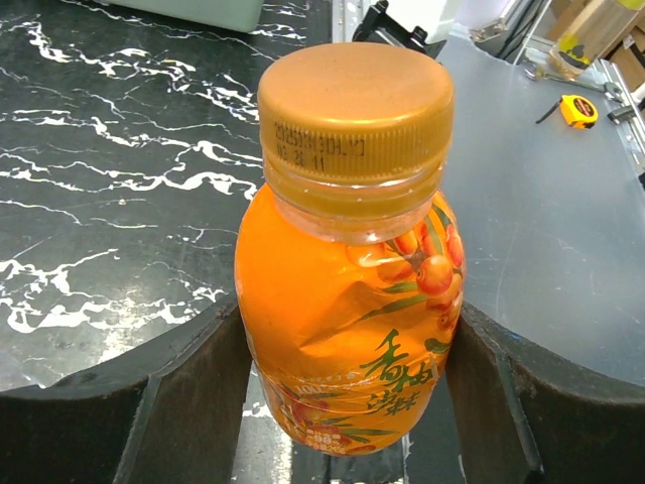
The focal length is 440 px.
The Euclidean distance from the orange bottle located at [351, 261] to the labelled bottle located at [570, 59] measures 32 inches.
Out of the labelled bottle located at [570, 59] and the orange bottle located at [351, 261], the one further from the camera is the labelled bottle.
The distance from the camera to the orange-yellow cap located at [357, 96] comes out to 3 inches.
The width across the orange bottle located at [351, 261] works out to 2 inches.
